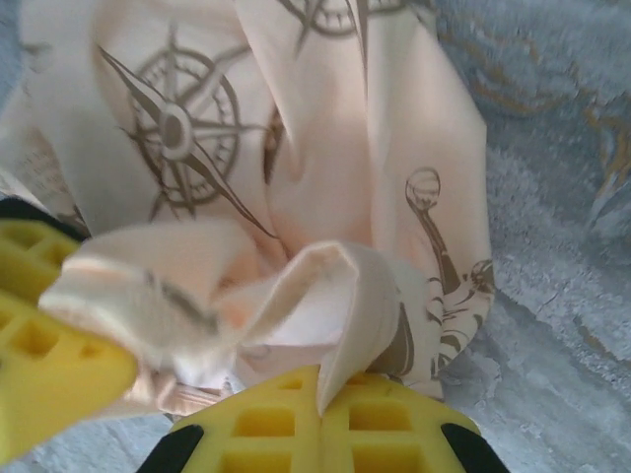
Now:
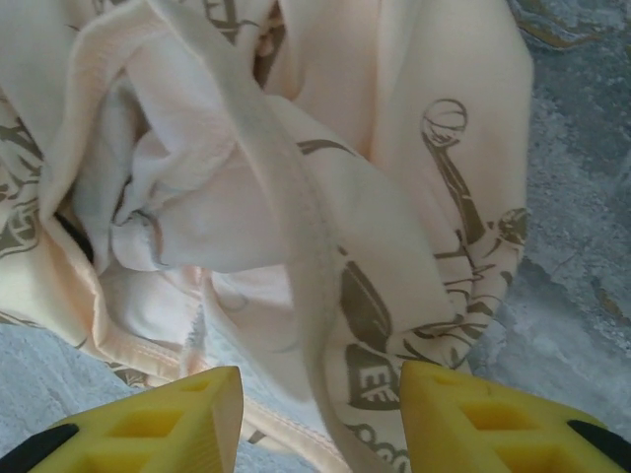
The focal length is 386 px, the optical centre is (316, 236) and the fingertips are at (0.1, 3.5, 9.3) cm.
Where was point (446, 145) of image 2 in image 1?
[427, 207]
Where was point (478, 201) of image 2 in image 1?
[453, 256]
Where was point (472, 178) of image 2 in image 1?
[448, 236]
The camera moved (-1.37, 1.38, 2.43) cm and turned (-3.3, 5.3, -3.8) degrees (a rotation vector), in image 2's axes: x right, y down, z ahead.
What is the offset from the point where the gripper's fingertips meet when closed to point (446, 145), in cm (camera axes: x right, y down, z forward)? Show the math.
Same point in image 1: (427, 207)
Lens distortion: small
Without the rotation = (427, 207) rotated by (3.3, -5.3, 3.8) degrees = (392, 192)
Parallax in x = 392 - 446 = -54 px
Pixels from centre = 392 - 316 = 76 px
Depth = (focal length * move right - pixels from centre * move ahead) / parallax = (386 * (-1.37) - 76 * 2.43) / (-54) = (-528.82 - 184.68) / (-54) = -713.5 / (-54) = 13.2 cm
Right of the camera = (x - centre x) * depth / focal length = (446 - 316) * 13.2 / 386 = 4.4 cm
Down from the camera = (y - centre y) * depth / focal length = (145 - 236) * 13.2 / 386 = -3.1 cm
Offset = (right, down, depth) - fingertips = (4.4, -3.1, 13.2) - (0.1, 3.5, 9.3) = (4.3, -6.6, 3.9) cm
Between the fingers? no
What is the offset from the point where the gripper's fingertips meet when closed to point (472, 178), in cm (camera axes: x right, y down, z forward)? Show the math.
Same point in image 1: (448, 236)
Lens distortion: small
Without the rotation = (448, 236) rotated by (3.3, -5.3, 3.8) degrees = (410, 221)
Parallax in x = 410 - 472 = -62 px
Pixels from centre = 410 - 316 = 94 px
Depth = (focal length * move right - pixels from centre * move ahead) / parallax = (386 * (-1.37) - 94 * 2.43) / (-62) = (-528.82 - 228.42) / (-62) = -757.24 / (-62) = 12.2 cm
Right of the camera = (x - centre x) * depth / focal length = (472 - 316) * 12.2 / 386 = 4.9 cm
Down from the camera = (y - centre y) * depth / focal length = (178 - 236) * 12.2 / 386 = -1.8 cm
Offset = (right, down, depth) - fingertips = (4.9, -1.8, 12.2) - (0.1, 3.5, 9.3) = (4.8, -5.3, 2.9) cm
Between the fingers? no
